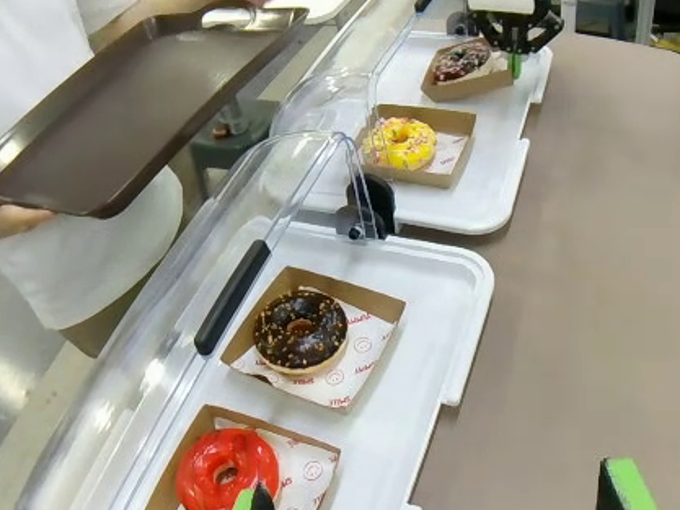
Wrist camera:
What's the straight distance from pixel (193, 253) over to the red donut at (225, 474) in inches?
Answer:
Straight line: 7.5 inches.
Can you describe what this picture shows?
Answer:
Several decorated donuts sit in cardboard trays on white trays with clear covers, while a person holds a brown tray beside the table.
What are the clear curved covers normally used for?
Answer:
Covering and protecting food
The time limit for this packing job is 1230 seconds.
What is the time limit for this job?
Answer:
1230 seconds
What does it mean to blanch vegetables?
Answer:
Boil briefly, then cool in ice water
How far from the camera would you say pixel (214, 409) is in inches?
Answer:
Pixel (214, 409) sits about 20.4 inches away.
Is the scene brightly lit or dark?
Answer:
Brightly lit
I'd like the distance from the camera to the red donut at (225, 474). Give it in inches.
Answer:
Approximately 18.6 inches.
